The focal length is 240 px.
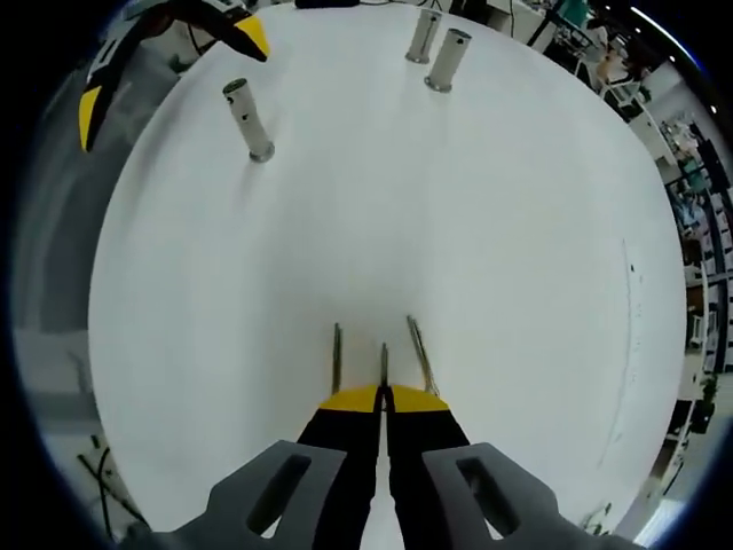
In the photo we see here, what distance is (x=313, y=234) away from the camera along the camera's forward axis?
5.25 inches

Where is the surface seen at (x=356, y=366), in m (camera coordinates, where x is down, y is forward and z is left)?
(0.047, 0.126, 0.012)

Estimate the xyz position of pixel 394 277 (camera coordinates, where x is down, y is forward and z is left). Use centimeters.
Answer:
(-0.1, 13.5, -0.9)

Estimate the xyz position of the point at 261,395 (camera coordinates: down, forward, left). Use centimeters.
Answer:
(6.6, 11.6, 6.7)

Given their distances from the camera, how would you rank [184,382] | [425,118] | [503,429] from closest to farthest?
[184,382] < [503,429] < [425,118]

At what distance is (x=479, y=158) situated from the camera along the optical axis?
157mm

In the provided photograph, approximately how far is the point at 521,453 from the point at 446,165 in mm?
225

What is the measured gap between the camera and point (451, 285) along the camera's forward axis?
5.47 inches

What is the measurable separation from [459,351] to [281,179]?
15.3 centimetres

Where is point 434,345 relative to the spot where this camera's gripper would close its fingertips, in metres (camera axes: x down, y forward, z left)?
(-0.024, 0.007, -0.028)

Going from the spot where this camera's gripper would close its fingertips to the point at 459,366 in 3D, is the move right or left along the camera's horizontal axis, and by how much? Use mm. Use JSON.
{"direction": "right", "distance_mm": 44}

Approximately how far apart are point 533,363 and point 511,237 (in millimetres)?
91

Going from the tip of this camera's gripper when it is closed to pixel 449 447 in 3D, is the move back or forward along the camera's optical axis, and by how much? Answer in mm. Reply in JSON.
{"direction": "back", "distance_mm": 69}

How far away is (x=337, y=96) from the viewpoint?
15.2 cm

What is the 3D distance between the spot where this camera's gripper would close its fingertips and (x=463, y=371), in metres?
0.048

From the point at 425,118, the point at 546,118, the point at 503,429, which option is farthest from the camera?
the point at 546,118

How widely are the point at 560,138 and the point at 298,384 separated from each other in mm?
344

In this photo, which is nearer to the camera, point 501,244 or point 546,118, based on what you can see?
point 501,244

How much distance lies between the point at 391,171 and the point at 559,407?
0.735 ft

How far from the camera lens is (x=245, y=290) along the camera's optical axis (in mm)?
124

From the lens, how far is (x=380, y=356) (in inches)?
5.04

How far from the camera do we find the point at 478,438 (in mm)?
126

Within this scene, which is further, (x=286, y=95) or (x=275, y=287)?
(x=286, y=95)

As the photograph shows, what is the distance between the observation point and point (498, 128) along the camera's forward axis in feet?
0.550

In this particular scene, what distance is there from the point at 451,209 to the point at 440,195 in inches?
0.46

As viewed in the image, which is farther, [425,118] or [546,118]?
[546,118]

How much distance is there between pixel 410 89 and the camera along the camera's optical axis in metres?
0.162
